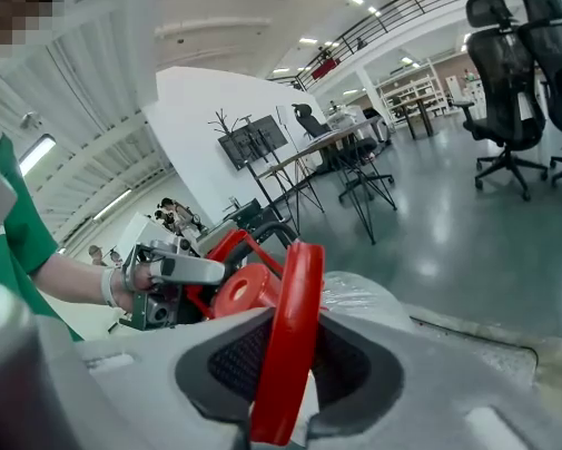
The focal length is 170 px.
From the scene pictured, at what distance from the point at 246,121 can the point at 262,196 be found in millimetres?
1441

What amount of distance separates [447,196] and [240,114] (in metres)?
3.375

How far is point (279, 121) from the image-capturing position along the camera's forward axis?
3.165 m

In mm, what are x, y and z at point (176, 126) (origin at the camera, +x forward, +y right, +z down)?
(1993, -1487, -1371)

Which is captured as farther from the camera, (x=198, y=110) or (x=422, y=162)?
(x=198, y=110)

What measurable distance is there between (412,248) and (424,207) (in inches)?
17.50

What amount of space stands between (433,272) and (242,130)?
3268mm

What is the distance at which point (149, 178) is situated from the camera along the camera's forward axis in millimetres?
3928

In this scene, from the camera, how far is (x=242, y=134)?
2.816m

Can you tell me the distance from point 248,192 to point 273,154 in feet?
2.750

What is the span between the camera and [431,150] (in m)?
1.678

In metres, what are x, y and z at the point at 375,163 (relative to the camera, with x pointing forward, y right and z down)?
(2.428, 1.537, -1.021)

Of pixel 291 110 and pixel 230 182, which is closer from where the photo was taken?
pixel 230 182

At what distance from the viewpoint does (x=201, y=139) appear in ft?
8.388

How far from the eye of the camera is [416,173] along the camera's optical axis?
56.84 inches

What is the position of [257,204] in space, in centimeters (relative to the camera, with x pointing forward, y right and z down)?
(110.1, -15.4, -13.5)

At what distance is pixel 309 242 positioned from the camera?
153.7cm

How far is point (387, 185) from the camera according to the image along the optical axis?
1597 mm

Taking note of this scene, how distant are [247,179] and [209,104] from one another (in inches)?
61.33

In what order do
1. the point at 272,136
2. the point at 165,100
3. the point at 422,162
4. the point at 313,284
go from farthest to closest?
the point at 272,136 > the point at 165,100 > the point at 422,162 > the point at 313,284

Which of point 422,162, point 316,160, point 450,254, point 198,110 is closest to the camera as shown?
point 450,254

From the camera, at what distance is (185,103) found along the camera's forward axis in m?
2.274

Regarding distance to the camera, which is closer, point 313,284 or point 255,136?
point 313,284
